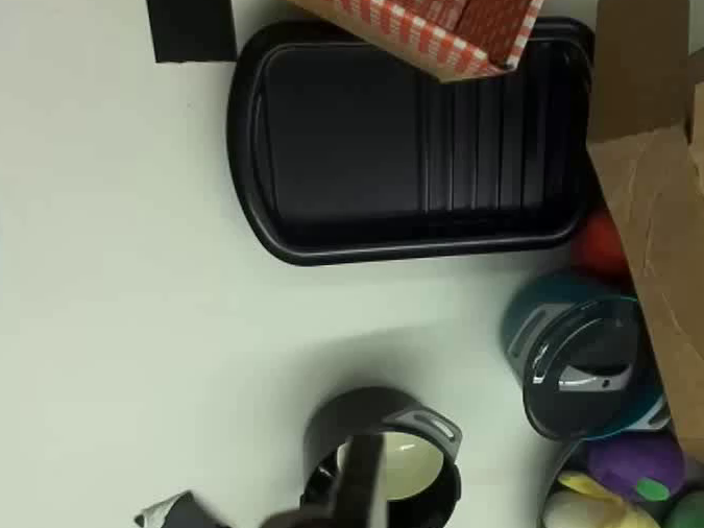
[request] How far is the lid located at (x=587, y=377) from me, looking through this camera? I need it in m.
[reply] 0.510
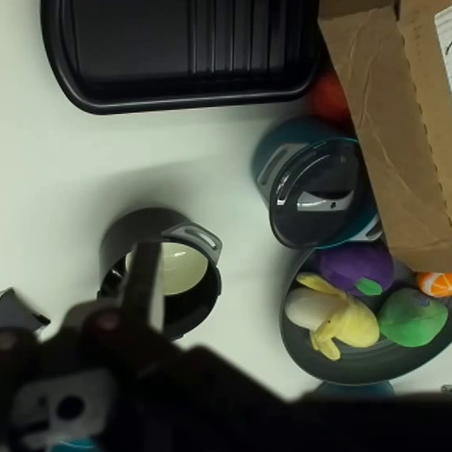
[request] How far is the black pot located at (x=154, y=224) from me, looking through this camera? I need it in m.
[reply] 0.556
